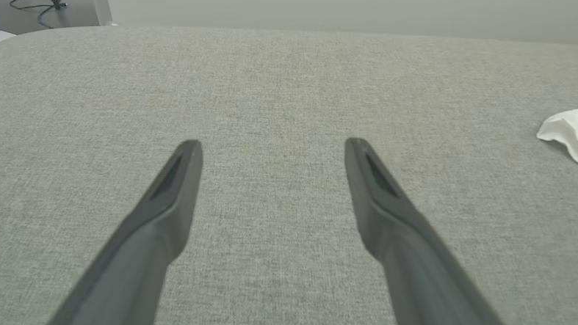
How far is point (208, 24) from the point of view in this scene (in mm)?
581

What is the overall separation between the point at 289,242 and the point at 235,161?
0.060 m

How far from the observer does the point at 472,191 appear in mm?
211

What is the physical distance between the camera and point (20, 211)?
180 mm

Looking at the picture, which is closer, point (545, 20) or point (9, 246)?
point (9, 246)

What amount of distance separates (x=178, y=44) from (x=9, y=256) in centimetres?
22.7

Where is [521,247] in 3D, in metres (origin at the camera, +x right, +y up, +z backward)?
(0.114, -0.042, -0.188)

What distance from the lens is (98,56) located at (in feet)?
0.984

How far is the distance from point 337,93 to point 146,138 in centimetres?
14.1

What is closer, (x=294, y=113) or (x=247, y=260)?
(x=247, y=260)

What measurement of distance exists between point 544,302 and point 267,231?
128 mm

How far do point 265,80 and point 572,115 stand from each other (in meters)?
0.218

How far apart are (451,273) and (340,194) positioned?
131 mm

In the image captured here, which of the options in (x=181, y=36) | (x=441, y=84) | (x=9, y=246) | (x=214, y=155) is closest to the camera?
(x=9, y=246)

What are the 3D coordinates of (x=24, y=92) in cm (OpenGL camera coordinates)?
(-20.6, 5.4, -25.5)

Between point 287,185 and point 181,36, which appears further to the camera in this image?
point 181,36

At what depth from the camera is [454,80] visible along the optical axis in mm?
296

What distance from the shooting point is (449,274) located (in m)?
0.071

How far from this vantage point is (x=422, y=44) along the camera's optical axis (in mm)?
360

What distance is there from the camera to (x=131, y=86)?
264 mm

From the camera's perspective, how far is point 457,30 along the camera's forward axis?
569 mm

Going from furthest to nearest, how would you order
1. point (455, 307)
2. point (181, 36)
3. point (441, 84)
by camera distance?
1. point (181, 36)
2. point (441, 84)
3. point (455, 307)

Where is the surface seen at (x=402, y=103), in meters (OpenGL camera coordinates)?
(0.082, 0.043, -0.265)
